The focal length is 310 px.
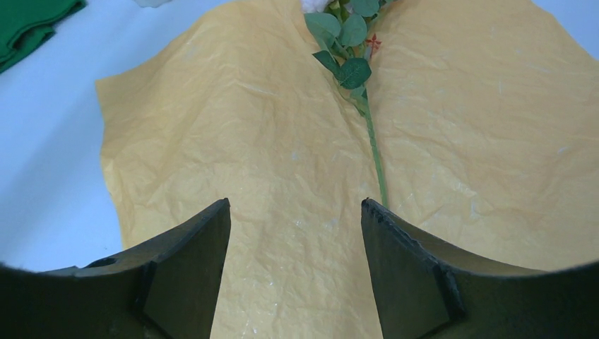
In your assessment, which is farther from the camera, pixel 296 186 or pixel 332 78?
pixel 332 78

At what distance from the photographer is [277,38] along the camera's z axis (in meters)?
0.373

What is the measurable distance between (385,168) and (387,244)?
0.650ft

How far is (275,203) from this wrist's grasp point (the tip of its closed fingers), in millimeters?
152

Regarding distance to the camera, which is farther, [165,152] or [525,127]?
[165,152]

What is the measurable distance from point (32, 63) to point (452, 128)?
1.851ft

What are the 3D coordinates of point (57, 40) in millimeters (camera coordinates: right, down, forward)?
(-355, -192, 447)

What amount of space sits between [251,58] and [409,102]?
0.186 metres

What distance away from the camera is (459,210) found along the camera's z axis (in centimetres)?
26.3

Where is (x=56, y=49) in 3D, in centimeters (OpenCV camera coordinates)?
(-35.1, -17.6, 43.9)

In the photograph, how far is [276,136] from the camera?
12.76 inches

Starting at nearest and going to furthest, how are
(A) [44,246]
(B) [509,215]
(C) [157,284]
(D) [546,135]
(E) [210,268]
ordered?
(C) [157,284], (E) [210,268], (B) [509,215], (D) [546,135], (A) [44,246]

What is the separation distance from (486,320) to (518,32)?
38.7 cm

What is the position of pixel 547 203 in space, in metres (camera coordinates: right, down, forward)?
(0.208, 0.027, 0.251)

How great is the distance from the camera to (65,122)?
386 mm

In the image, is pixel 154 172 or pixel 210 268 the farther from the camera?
pixel 154 172

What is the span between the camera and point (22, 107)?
407 millimetres

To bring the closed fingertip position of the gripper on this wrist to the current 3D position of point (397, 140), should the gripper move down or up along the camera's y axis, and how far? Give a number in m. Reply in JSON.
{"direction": "up", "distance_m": 0.046}

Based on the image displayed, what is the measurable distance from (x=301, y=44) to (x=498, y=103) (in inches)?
8.82

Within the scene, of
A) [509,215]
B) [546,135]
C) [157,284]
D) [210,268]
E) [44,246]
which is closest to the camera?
[157,284]

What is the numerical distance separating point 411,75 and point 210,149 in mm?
231

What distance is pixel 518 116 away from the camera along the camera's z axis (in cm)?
29.2

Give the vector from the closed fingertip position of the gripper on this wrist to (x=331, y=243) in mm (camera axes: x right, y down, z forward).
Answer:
(32, 50, 129)

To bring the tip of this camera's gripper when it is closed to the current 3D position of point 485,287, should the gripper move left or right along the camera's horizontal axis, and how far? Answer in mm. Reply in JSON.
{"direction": "right", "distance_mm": 33}

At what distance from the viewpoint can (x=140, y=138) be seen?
0.347 meters

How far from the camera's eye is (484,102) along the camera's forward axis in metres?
0.304

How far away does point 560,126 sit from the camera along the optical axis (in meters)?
0.280
